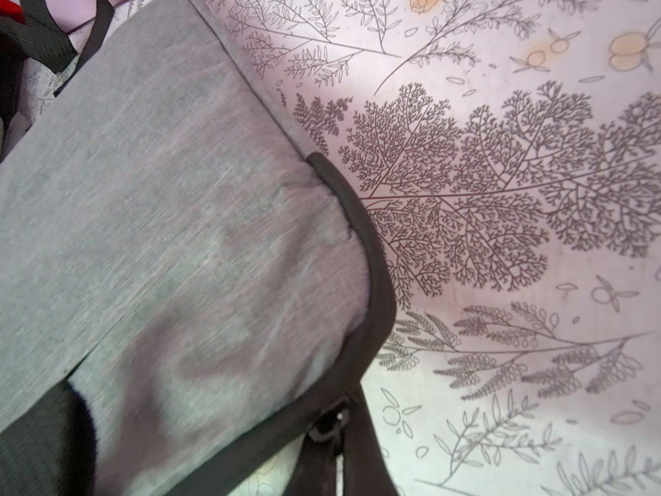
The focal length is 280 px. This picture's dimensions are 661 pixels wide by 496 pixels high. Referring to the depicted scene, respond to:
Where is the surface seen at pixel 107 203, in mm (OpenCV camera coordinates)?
(-112, -21, 142)

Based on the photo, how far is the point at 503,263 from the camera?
0.386ft

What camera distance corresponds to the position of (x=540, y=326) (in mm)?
110

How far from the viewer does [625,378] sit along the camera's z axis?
0.10m

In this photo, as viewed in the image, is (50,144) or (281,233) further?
(50,144)

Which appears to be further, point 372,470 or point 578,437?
point 578,437

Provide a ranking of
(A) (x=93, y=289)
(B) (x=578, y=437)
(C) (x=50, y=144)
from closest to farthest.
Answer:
(B) (x=578, y=437) → (A) (x=93, y=289) → (C) (x=50, y=144)

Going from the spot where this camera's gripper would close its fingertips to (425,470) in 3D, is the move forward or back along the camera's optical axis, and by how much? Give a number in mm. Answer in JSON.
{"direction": "forward", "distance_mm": 27}

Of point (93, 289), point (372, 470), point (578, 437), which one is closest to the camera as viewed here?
point (372, 470)

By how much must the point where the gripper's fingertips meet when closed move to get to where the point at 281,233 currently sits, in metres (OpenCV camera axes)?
(-0.022, -0.054, 0.013)

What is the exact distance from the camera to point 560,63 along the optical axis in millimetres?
116

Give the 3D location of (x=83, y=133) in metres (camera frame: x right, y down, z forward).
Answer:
(-0.148, -0.064, 0.170)

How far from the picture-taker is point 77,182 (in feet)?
0.52

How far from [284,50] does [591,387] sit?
231mm

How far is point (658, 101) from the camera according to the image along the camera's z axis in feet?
0.33

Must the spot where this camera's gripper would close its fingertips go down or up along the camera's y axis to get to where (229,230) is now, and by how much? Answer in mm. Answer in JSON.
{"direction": "up", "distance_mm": 56}

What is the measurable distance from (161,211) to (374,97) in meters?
0.12

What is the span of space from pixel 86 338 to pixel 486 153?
0.19 m

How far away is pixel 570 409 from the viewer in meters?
0.10

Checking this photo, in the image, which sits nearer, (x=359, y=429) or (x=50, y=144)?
(x=359, y=429)

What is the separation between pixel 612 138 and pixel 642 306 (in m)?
0.06

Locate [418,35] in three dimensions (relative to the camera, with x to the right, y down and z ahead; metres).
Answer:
(0.047, -0.106, 0.145)

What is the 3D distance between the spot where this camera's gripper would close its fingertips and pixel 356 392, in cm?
1.4

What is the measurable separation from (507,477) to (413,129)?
0.486ft

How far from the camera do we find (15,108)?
15.07 inches

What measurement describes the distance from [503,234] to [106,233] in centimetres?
18.2

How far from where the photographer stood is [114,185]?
14.5 centimetres
